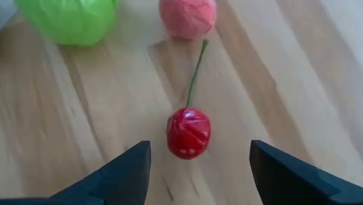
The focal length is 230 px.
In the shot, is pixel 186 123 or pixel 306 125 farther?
pixel 306 125

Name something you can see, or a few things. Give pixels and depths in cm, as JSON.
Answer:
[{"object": "pink fruit", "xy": [188, 9], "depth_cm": 12.0}, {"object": "red cherry", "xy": [189, 132], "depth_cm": 11.4}]

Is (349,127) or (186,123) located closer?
(186,123)

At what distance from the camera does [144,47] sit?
0.459ft

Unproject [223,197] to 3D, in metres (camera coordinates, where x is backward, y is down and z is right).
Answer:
(-0.126, 0.052, 0.023)

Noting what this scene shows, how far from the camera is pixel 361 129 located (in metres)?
0.14

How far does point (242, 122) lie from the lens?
0.442 ft

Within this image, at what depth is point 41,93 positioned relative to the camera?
131 mm

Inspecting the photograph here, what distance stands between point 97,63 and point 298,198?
12.0 cm

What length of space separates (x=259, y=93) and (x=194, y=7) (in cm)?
6.1

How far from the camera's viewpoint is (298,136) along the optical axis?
135 mm

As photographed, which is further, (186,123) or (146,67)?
(146,67)

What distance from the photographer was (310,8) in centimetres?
15.2

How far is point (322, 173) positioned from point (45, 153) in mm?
130

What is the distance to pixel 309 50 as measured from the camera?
14.6 centimetres

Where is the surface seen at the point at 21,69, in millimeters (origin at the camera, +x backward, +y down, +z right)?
(-133, -19, -93)

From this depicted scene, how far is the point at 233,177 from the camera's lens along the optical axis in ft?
0.42

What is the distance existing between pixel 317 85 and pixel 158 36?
0.10 meters
